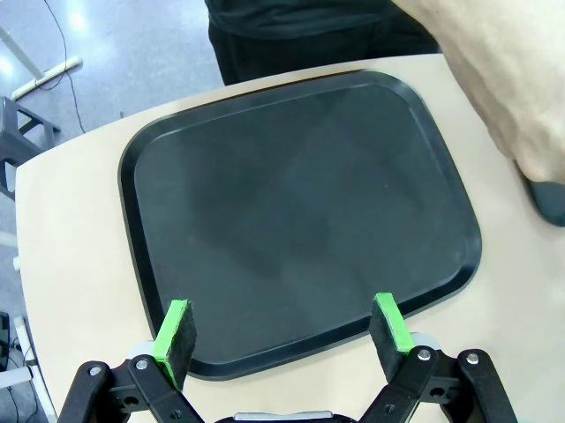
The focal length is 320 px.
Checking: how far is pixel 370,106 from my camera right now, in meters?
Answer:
Approximately 0.339 m
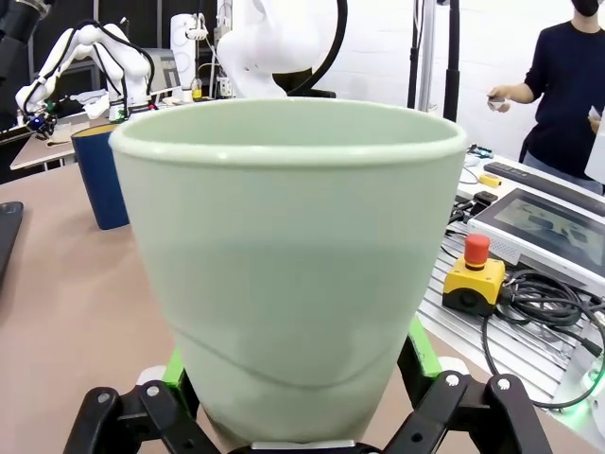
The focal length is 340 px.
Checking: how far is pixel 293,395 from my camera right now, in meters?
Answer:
Approximately 0.081 m
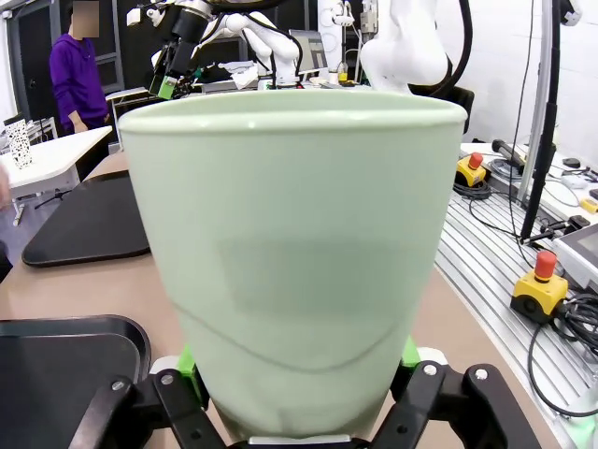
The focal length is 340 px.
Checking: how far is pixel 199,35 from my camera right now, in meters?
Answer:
Approximately 0.513 m
